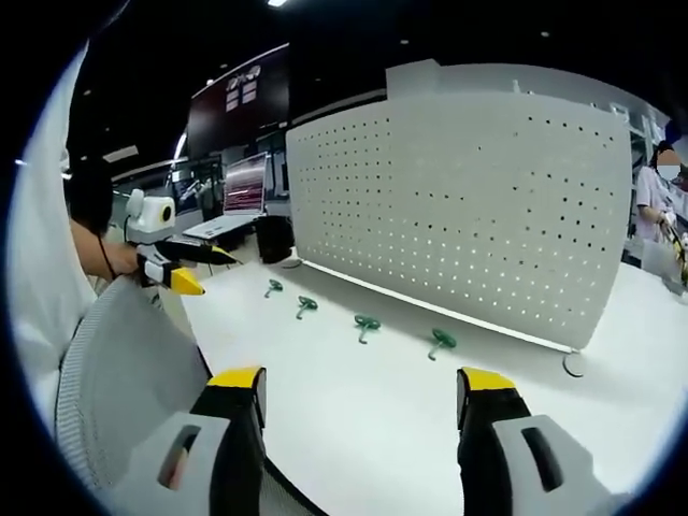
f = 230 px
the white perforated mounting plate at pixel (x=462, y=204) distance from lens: 30.3 centimetres.
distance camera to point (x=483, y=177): 26.8 centimetres.
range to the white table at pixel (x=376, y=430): 19.4 centimetres.
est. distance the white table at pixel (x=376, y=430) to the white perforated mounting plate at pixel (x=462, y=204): 31.6 centimetres.
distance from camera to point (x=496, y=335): 31.2 centimetres.
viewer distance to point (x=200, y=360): 28.4 centimetres.
